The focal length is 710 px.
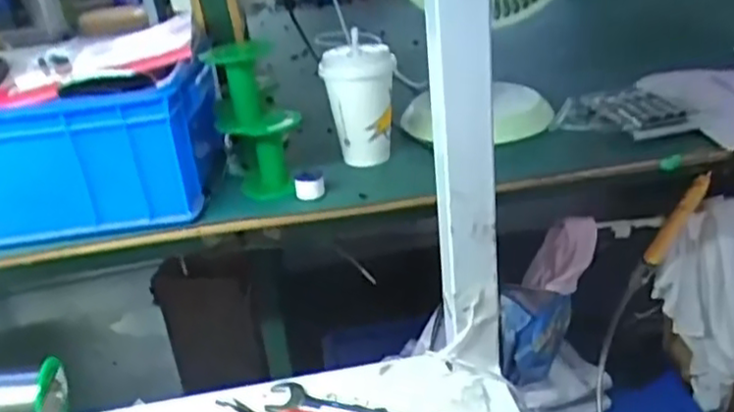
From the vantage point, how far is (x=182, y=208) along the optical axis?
2.105 feet

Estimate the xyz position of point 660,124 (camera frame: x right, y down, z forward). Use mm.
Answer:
(305, -85, 732)

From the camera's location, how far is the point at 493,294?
0.613 metres

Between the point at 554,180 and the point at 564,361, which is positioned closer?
the point at 554,180

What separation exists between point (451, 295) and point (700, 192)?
473 millimetres

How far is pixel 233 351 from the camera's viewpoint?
163.2 cm

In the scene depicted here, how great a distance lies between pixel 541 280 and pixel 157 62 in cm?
56.2

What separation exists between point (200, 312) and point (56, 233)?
96.8 centimetres

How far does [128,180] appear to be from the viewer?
2.073 feet

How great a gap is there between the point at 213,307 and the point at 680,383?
0.951 meters

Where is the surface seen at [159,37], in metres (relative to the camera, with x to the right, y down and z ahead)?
(-0.224, -0.182, 0.763)

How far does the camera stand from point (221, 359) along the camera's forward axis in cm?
165.3

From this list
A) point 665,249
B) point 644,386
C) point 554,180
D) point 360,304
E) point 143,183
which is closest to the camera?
point 143,183

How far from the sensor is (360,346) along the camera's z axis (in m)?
1.301

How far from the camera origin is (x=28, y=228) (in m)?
0.648

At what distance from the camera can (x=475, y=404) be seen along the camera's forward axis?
607 millimetres

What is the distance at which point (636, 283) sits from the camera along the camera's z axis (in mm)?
979

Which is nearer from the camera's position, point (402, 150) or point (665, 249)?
point (402, 150)

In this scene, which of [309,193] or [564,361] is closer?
[309,193]

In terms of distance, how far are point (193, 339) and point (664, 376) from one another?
3.330 ft

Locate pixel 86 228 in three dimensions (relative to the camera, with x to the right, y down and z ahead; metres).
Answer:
(-0.256, 0.020, 0.645)

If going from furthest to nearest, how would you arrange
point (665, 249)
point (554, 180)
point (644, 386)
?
point (644, 386) > point (665, 249) > point (554, 180)

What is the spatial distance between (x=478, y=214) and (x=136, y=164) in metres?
0.302
